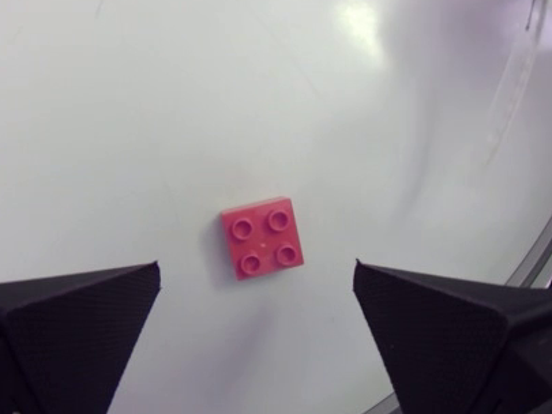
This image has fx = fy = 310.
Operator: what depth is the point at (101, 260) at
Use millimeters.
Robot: 144
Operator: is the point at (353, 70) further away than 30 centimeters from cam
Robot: No.
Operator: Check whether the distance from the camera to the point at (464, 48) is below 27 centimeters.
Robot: Yes.
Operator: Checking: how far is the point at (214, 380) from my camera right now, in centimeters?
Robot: 16.0
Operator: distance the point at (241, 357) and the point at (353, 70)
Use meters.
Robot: 0.174
